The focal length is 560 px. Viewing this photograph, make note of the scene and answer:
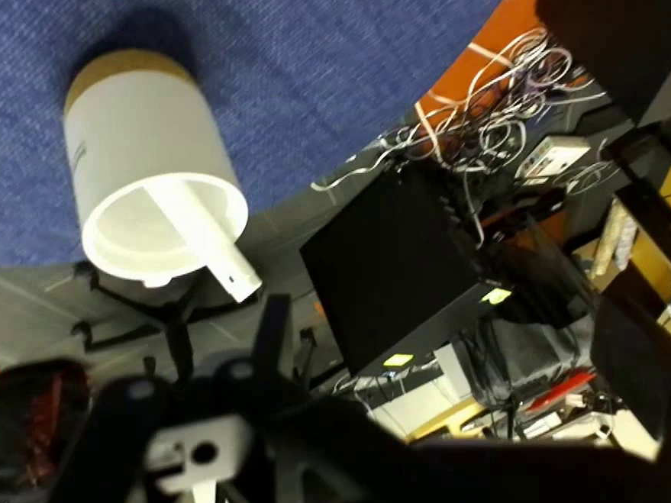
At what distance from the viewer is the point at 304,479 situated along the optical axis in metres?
0.099

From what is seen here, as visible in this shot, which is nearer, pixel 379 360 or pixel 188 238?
pixel 188 238

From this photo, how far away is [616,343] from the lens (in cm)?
14.6

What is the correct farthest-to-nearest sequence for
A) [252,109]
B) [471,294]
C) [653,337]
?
1. [471,294]
2. [252,109]
3. [653,337]

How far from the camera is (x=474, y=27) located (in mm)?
418

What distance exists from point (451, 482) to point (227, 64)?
0.334m

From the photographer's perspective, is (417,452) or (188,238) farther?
(188,238)

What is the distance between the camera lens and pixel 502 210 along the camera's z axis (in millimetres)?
2367

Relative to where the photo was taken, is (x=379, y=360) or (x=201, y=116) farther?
(x=379, y=360)

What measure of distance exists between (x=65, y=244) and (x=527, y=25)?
1.469 m

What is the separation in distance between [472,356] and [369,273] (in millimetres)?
424

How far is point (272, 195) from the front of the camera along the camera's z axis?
0.489 metres

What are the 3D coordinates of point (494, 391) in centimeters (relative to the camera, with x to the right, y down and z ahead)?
(49.0, 43.4, 173.0)

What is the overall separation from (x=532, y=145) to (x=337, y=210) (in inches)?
30.20

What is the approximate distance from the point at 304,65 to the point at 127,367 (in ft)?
6.752

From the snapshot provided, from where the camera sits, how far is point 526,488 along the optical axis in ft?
0.283

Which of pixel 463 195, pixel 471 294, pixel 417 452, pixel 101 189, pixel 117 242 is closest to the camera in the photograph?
pixel 417 452

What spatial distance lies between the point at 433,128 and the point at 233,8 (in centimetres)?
149.6

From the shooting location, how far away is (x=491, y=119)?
1803 mm

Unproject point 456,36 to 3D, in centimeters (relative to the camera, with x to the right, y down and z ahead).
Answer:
(9.1, -16.1, 41.9)

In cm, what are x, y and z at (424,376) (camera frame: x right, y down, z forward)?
(59.7, 84.6, 378.3)

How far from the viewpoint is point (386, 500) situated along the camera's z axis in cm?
7.5

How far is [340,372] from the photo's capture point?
3.089m
